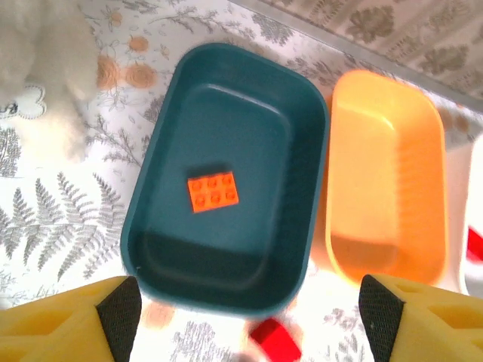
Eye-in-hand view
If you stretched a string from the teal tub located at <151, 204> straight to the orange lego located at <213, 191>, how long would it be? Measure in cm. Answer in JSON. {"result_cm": 6.2}
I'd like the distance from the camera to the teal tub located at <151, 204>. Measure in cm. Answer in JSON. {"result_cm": 29.1}
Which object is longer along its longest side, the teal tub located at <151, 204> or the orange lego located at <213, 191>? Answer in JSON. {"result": "teal tub"}
